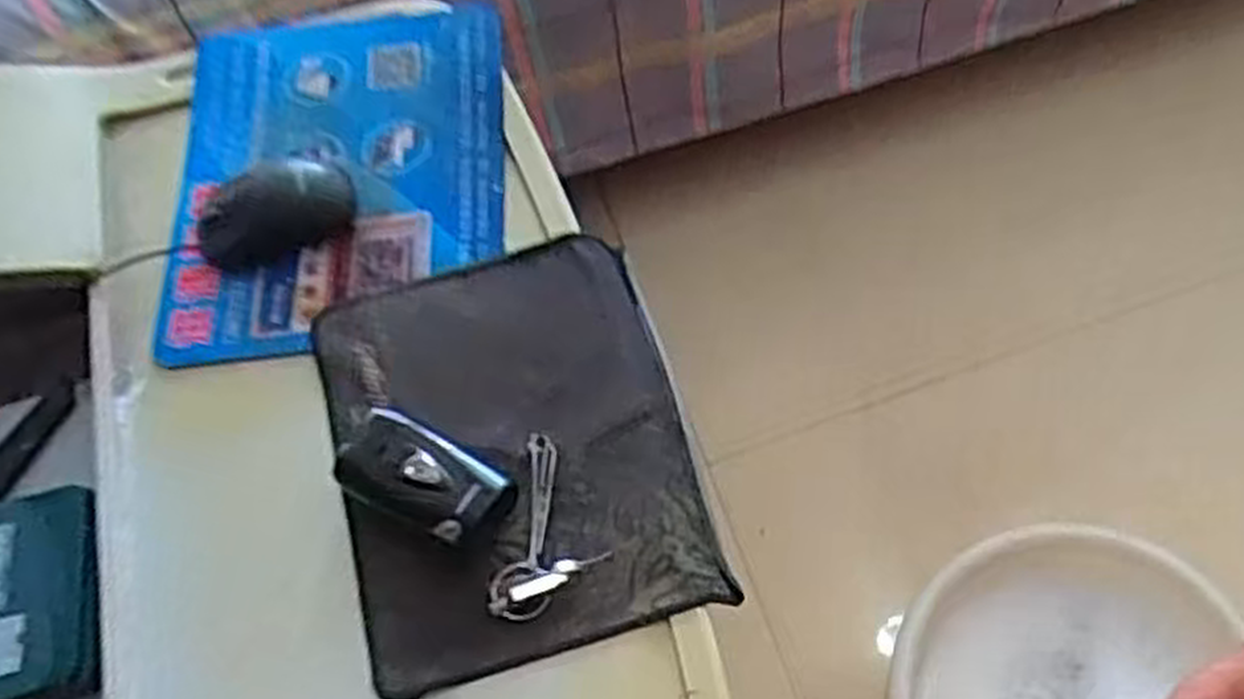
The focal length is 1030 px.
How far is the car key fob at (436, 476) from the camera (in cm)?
54.7
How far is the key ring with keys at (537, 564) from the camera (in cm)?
54.0
